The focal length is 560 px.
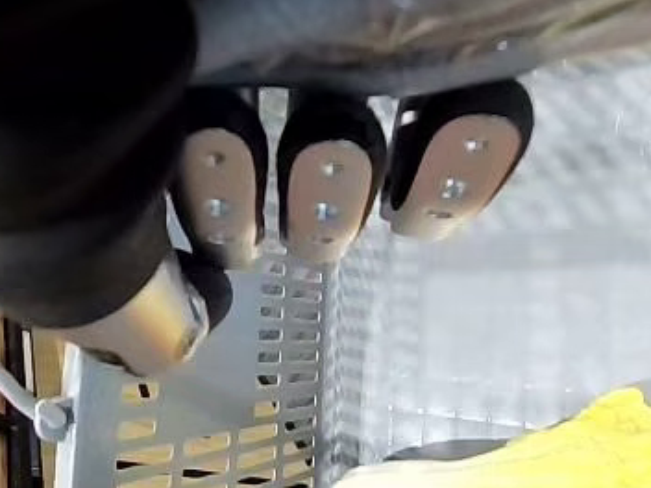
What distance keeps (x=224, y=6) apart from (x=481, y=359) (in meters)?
0.27

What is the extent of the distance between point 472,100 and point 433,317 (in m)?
0.25

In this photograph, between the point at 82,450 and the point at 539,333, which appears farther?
the point at 539,333

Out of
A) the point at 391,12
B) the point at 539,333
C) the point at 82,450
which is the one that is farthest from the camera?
the point at 539,333

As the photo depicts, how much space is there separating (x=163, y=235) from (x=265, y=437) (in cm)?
23.6

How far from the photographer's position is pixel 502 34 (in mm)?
74

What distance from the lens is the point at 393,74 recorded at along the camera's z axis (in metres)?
0.08

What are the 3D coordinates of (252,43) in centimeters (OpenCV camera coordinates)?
(-0.9, -2.5, 7.2)

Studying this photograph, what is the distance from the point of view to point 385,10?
0.07 metres

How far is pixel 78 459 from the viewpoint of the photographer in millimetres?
213

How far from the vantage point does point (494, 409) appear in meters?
0.30

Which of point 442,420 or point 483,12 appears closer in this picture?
point 483,12

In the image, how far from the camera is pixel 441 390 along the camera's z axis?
0.32 metres

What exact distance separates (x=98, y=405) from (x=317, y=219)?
0.566ft

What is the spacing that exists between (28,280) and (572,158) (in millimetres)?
285

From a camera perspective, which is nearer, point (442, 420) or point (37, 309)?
point (37, 309)

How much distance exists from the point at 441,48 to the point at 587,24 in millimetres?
16

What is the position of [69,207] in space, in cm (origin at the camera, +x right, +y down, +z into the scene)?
(-3.0, -0.4, 6.2)

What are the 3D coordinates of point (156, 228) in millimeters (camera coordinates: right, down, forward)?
(-25, -2, 79)

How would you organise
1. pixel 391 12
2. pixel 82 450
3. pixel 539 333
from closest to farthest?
pixel 391 12
pixel 82 450
pixel 539 333

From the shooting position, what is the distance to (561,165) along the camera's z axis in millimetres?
304

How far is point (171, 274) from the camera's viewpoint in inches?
3.56

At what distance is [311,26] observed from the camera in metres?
0.07
